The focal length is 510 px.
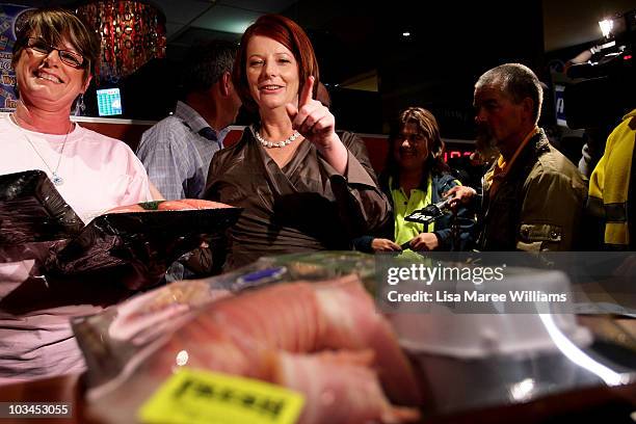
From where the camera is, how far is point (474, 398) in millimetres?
313

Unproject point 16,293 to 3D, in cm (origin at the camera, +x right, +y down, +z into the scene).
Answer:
(-58, 16, 99)

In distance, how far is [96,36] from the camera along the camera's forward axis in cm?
115

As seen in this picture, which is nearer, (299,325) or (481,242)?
(299,325)

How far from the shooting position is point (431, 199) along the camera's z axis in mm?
2252

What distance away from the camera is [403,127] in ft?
7.78

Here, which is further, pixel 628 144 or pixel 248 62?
pixel 628 144

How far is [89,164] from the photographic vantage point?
1.12 metres

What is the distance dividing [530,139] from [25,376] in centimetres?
153

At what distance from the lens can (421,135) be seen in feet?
7.78

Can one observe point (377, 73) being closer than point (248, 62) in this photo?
No

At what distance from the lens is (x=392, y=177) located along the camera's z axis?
2.35 metres

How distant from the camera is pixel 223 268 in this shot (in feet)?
3.17

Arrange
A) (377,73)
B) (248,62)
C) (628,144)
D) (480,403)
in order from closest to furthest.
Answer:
(480,403)
(248,62)
(628,144)
(377,73)

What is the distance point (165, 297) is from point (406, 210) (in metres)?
1.86

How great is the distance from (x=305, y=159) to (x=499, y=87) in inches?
40.7

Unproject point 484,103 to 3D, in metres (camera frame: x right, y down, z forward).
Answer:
(0.59, -0.39, 1.82)

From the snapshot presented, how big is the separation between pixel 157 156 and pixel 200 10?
2118 mm

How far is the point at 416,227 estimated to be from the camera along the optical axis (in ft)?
7.02

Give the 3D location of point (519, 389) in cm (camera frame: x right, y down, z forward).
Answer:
(13, 11, 33)

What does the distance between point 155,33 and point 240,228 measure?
6.64 feet

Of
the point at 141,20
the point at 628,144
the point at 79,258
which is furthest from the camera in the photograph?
the point at 141,20

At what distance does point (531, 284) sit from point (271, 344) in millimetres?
249
